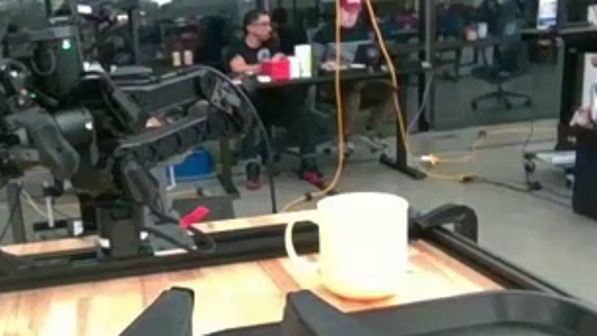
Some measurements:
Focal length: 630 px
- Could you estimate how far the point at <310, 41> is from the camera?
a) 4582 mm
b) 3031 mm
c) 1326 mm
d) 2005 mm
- a
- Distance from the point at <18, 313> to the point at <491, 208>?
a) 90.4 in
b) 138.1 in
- b
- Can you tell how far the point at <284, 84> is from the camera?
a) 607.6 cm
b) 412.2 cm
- b
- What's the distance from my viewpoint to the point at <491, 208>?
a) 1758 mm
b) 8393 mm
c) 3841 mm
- c
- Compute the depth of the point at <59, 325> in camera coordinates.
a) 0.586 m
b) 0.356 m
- a
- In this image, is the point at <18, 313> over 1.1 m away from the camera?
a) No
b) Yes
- a
